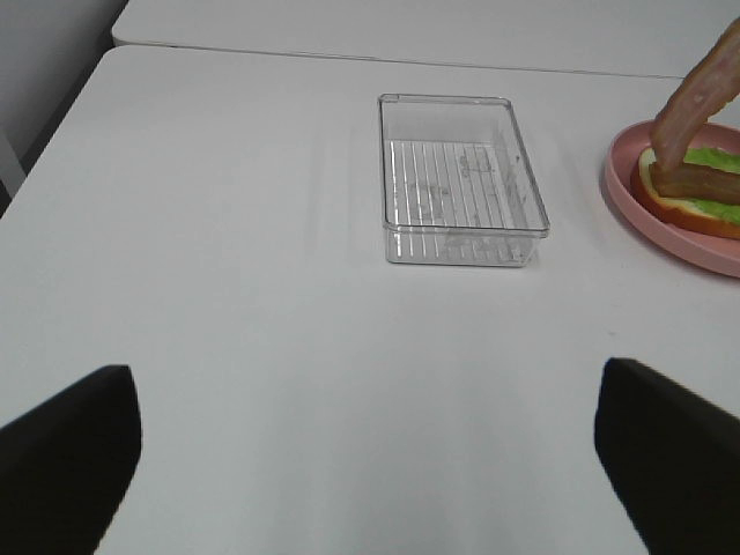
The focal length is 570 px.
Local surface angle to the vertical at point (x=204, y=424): 90 degrees
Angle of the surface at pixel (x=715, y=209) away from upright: 83 degrees
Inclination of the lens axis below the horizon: 50 degrees
